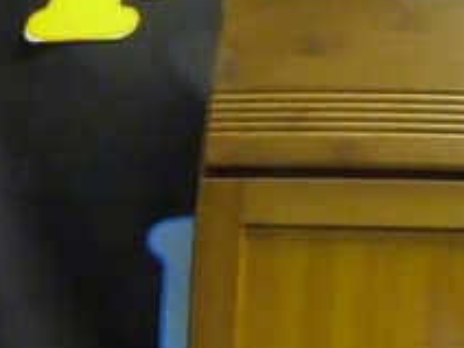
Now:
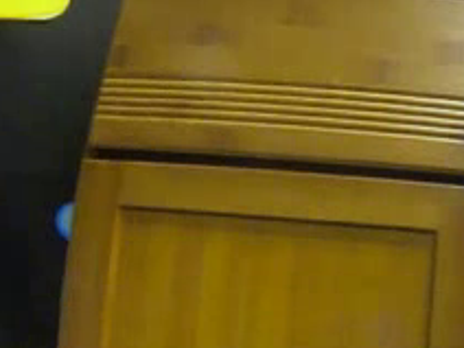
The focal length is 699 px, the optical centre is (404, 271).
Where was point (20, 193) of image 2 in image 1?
[107, 217]
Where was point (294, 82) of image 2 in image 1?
[411, 89]
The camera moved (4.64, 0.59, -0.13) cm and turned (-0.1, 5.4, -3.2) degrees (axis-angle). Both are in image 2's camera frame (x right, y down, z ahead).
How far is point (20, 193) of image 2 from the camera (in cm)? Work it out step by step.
In image 1: (107, 217)
Lens distortion: too large to triangulate
Depth ≈ 86.3 cm
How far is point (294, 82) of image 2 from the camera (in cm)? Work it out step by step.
In image 1: (411, 89)
Lens distortion: too large to triangulate
Depth ≈ 48.2 cm
